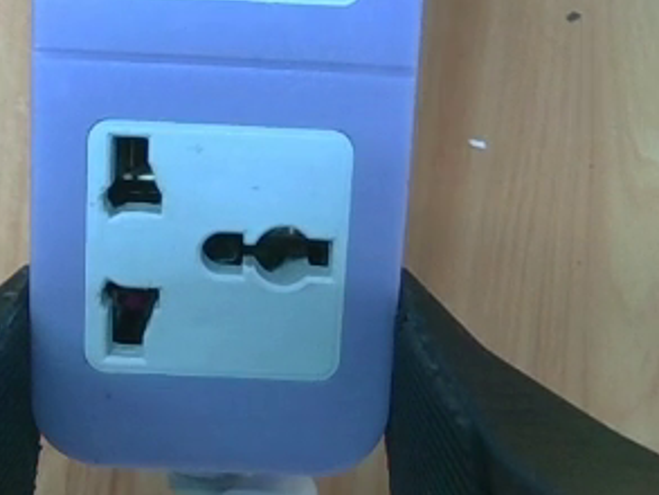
closer to camera: the spot at pixel <14, 93> or the spot at pixel <392, 345>?
A) the spot at pixel <392, 345>
B) the spot at pixel <14, 93>
A
closer to camera: the spot at pixel <19, 388> or the spot at pixel <482, 100>?
A) the spot at pixel <482, 100>
B) the spot at pixel <19, 388>
B
Is the spot at pixel <349, 329> less than 70 mm from the camera?
A) No
B) Yes
A
